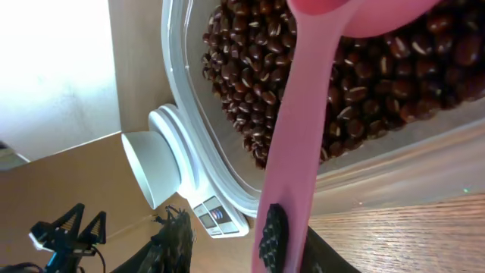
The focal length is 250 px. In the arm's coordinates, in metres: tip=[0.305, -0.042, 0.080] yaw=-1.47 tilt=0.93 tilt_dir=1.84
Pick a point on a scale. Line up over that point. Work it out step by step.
Scale: pixel (216, 216)
Where the gripper would land: (367, 146)
Gap right in the image ≈ -0.159 m
Gap up in the image ≈ -0.205 m
Image right, in the arm's axes = (cos(yaw), sin(yaw)) = (cos(-1.47), sin(-1.47)) = (0.101, -0.995)
Image up, in the arm's axes = (-sin(yaw), cos(yaw)) = (0.995, 0.101)
Move = gap right × image right + gap up × image up = -0.159 × (0.101, -0.995) + (-0.205) × (0.995, 0.101) = (-0.220, 0.138) m
Goal = tip + move = (0.305, -0.042) + (-0.220, 0.138) = (0.085, 0.096) m
Length of the move = √((-0.220)² + 0.138²) = 0.260 m
Lined up before moving (within 0.02 m)? 0.260 ≥ 0.02, so no
